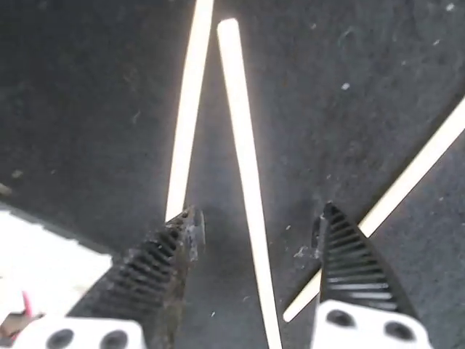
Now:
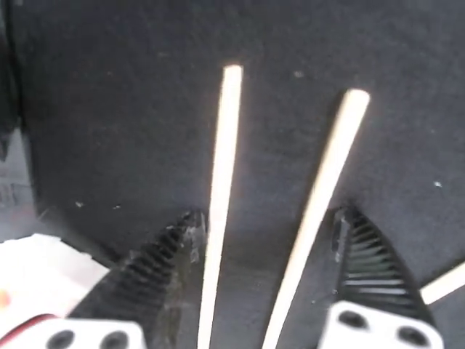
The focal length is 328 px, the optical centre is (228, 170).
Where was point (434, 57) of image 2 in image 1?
out of view
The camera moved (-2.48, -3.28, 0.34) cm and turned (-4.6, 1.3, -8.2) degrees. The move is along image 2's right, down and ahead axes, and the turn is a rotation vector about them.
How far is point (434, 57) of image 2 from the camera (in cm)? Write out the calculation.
Same point in image 1: out of view, so can't triangulate
Depth ≈ 8.7 cm
